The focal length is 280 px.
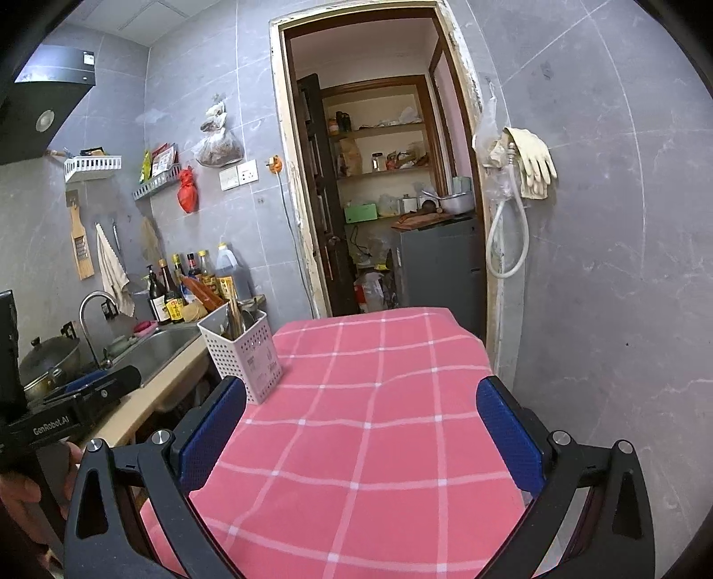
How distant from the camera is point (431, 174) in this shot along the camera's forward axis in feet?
6.599

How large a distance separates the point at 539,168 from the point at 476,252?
29.29 inches

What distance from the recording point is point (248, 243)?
1.011m

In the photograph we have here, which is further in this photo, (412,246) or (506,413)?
(412,246)

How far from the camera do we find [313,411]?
1.356ft

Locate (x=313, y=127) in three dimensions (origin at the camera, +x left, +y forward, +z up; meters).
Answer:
(0.295, 1.517, 1.129)

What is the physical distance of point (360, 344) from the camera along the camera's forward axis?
1.927ft

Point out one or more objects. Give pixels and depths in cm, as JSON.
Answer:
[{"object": "cloth", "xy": [378, 422], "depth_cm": 36.5}]

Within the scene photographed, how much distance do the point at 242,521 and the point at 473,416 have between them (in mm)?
323

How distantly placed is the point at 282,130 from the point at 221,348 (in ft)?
2.754

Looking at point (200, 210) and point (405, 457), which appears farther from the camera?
point (200, 210)

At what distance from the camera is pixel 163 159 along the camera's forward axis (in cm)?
82.1

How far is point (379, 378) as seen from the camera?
47.1cm

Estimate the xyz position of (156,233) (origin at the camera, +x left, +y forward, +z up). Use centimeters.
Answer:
(96.0, 102.0, 31.8)

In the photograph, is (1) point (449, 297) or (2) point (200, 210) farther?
(1) point (449, 297)

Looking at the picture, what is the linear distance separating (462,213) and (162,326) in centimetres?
154.1

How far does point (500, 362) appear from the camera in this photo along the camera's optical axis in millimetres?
1097

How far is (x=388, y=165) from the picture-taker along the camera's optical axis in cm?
200.9
